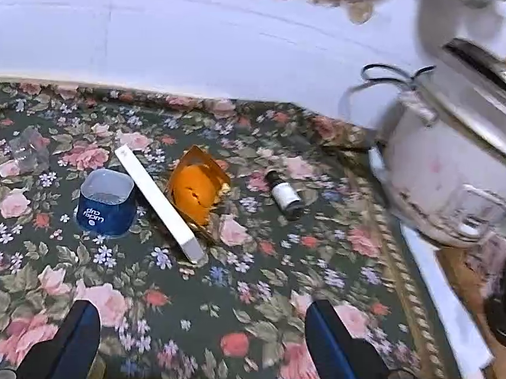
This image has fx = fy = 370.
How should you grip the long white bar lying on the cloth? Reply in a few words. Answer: Across its narrow width, near the middle.
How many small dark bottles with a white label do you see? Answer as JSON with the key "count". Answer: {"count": 1}
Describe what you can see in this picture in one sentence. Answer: A dark green floral cloth holds a blue container, a long white bar, an orange item, a small dark bottle with a white label and a clear object, with a large whitish pot at the right and gripper fingers at the bottom.
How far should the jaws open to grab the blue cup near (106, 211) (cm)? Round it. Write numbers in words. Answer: Six centimetres.
